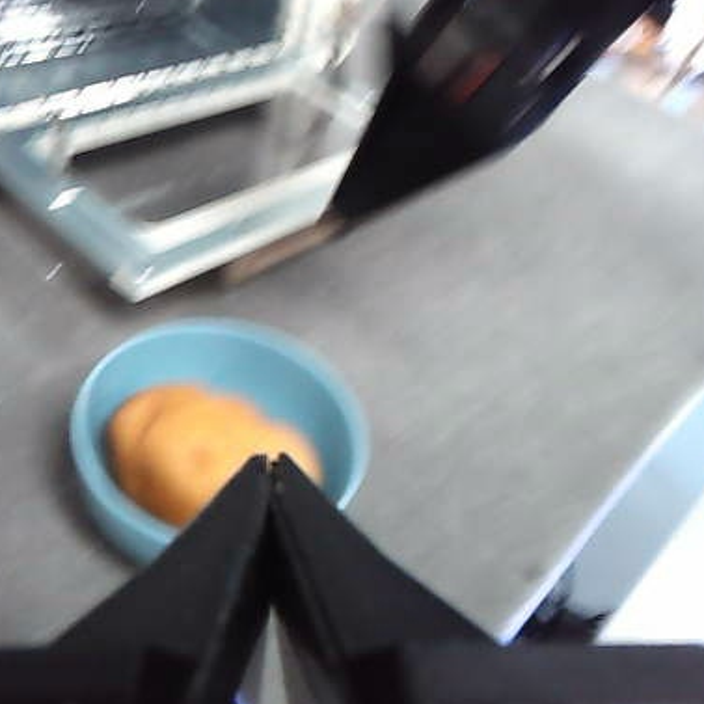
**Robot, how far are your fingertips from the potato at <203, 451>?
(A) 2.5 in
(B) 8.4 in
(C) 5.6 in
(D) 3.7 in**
(B) 8.4 in

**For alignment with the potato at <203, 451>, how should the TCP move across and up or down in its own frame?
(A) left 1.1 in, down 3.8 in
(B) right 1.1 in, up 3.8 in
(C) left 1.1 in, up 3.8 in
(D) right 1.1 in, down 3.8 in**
(A) left 1.1 in, down 3.8 in

